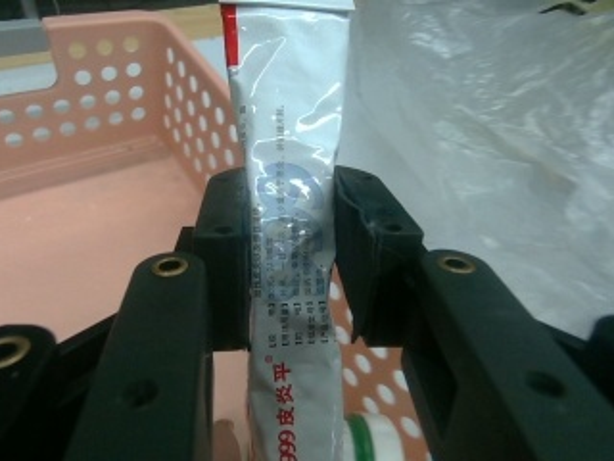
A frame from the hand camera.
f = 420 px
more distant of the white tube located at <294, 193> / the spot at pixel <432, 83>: spot at pixel <432, 83>
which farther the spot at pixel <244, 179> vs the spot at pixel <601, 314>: spot at pixel <601, 314>
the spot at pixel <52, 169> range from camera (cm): 24
